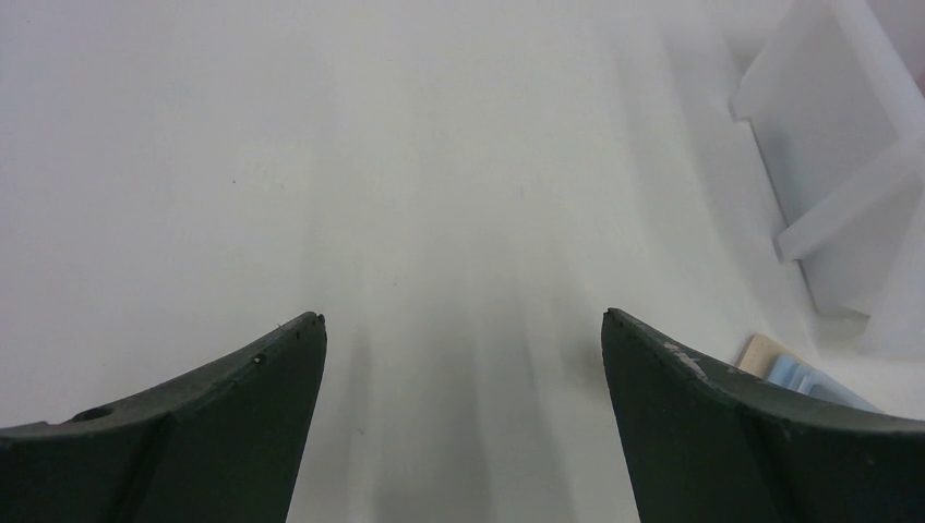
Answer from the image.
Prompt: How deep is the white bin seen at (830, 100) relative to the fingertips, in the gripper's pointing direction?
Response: Close to 9.9cm.

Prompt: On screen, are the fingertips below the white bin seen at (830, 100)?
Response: Yes.

